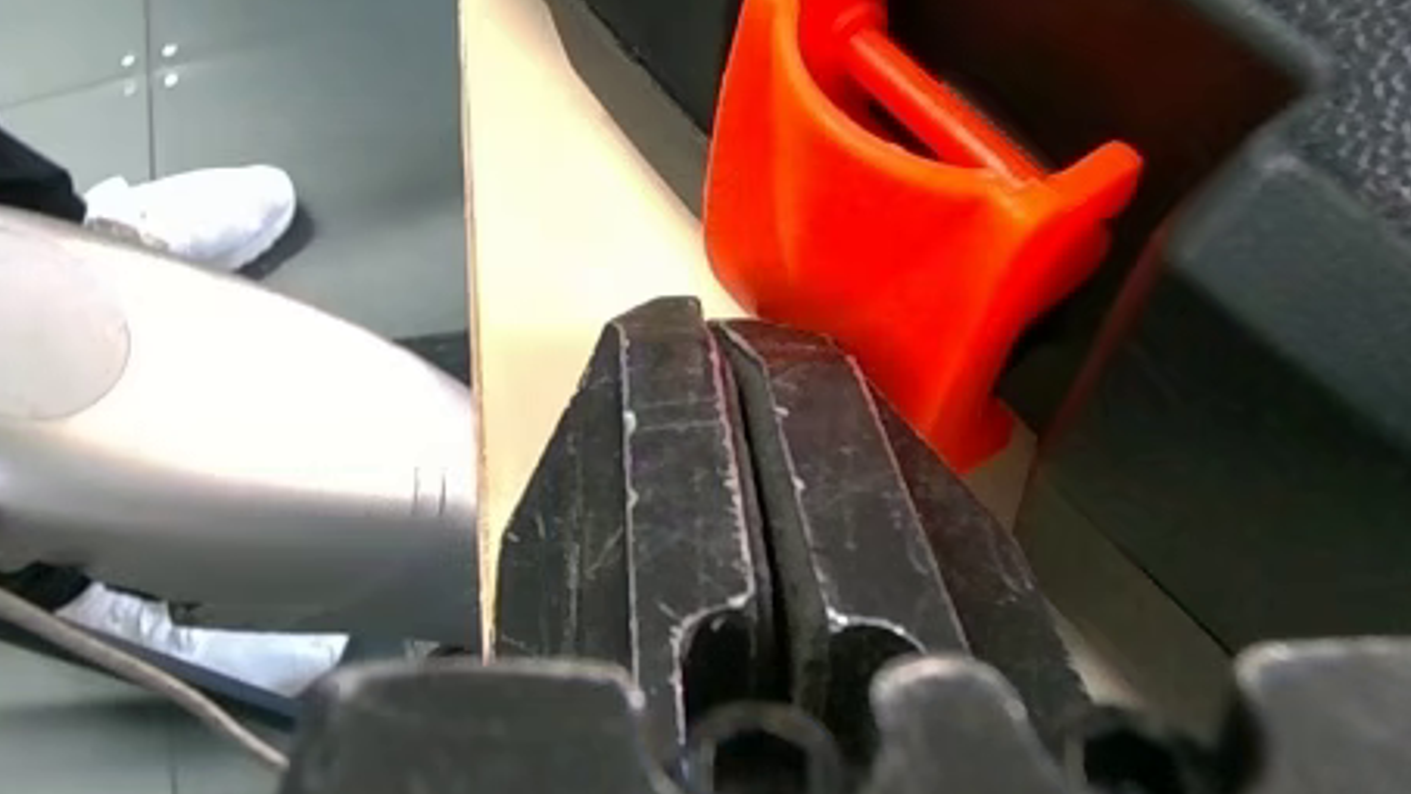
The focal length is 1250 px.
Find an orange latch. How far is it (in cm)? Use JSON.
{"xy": [889, 210], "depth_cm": 8.3}
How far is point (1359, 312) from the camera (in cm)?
6.9
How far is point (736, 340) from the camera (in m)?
0.086
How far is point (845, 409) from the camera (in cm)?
7.7
